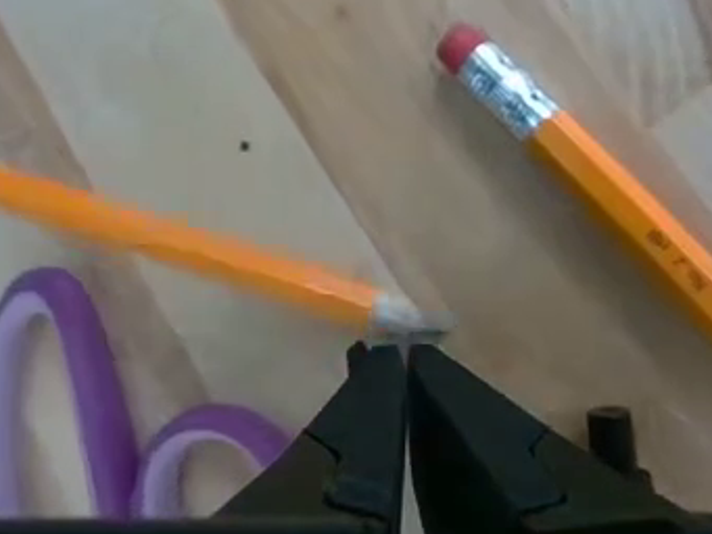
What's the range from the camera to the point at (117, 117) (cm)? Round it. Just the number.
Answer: 13
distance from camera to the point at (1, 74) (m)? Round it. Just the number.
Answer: 0.15
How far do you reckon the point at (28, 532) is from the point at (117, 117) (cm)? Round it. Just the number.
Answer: 11
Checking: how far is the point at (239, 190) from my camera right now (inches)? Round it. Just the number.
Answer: 5
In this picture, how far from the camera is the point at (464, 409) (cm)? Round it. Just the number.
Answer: 8
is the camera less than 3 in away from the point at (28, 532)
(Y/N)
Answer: Y.
